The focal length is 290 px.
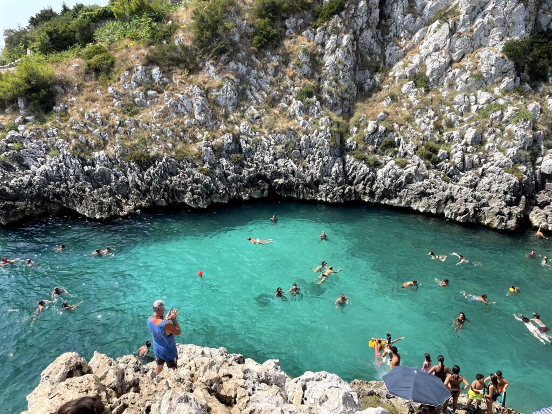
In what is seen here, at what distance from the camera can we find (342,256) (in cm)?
2653

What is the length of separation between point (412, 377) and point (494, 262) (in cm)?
2066

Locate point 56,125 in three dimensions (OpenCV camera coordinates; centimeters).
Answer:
(-2663, -986, 3575)

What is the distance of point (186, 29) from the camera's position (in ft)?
149

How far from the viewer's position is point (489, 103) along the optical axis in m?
36.5

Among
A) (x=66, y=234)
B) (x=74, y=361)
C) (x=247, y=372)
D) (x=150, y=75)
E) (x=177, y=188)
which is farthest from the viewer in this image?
(x=150, y=75)

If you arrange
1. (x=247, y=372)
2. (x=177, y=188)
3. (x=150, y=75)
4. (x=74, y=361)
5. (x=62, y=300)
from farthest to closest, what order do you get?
(x=150, y=75) > (x=177, y=188) > (x=62, y=300) > (x=247, y=372) > (x=74, y=361)

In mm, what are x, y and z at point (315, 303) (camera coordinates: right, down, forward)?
(2805, 6850, 20828)

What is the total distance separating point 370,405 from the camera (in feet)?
39.7

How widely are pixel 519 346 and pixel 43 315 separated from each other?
29.7 metres

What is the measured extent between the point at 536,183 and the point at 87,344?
4425 cm

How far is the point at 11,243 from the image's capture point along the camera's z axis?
92.1ft

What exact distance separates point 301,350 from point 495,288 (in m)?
16.1

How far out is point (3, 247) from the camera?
27.3 metres

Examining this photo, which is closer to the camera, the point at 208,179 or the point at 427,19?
the point at 208,179

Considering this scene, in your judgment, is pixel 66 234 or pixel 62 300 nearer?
pixel 62 300

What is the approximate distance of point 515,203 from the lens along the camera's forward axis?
1241 inches

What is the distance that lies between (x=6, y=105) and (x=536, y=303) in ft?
189

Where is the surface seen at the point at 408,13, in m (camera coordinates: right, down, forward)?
(20.38, -29.64, 45.12)

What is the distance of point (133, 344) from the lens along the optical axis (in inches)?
679

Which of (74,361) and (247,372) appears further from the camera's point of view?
(247,372)

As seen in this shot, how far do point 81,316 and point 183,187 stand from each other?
1884 cm

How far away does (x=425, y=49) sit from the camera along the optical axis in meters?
42.5
